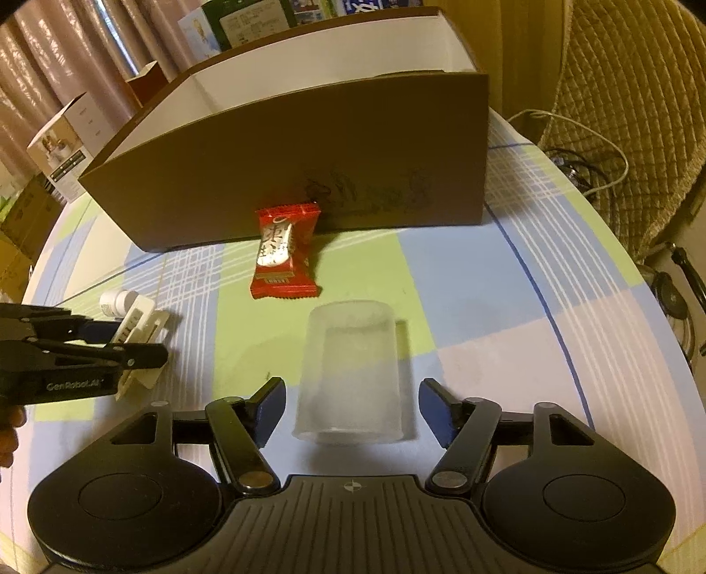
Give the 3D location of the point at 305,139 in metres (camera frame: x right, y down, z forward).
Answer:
(-0.028, -0.099, 0.178)

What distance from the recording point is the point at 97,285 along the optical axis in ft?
1.03

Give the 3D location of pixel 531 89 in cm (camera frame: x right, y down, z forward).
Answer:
(46.5, -56.0, 62.7)

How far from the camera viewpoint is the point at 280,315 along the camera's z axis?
224mm

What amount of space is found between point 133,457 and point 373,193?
0.20 m

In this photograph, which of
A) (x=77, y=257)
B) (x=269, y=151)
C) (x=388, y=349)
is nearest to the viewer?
(x=388, y=349)

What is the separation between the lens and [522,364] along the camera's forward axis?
0.544 feet

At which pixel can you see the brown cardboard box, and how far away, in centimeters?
(308,168), 19.8 centimeters

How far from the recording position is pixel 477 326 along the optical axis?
185 mm

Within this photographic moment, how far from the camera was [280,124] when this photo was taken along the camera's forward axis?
168mm

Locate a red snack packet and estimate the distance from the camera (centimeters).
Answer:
[284, 251], 21.5 centimeters

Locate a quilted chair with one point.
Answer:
[636,110]

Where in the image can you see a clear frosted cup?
[353,371]

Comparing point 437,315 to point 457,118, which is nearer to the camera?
point 457,118

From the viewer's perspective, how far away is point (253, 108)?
0.16m

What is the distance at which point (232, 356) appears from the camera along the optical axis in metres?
0.22

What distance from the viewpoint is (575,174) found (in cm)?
59.1

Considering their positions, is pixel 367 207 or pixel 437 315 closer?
pixel 437 315

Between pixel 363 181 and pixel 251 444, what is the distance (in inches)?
6.98

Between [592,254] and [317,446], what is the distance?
22.2 centimetres

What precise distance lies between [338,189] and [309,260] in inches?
2.30
